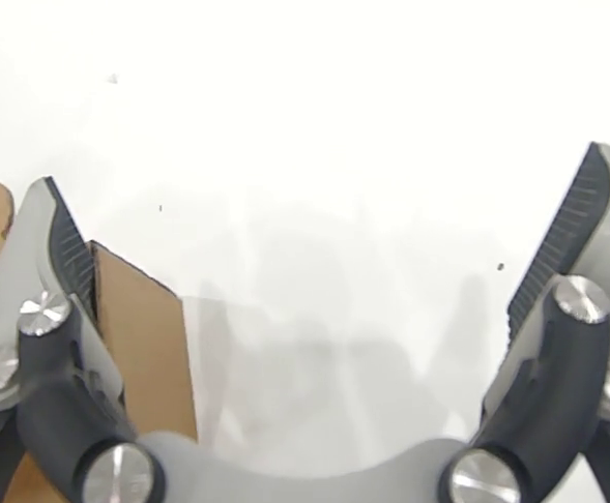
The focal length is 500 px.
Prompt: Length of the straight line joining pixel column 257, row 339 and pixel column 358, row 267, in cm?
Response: 5.8 cm.

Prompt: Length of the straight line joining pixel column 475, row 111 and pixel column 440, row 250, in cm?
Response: 8.4 cm.

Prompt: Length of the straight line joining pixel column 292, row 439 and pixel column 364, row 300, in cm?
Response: 6.6 cm.

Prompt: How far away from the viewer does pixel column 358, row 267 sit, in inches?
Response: 9.5 in.

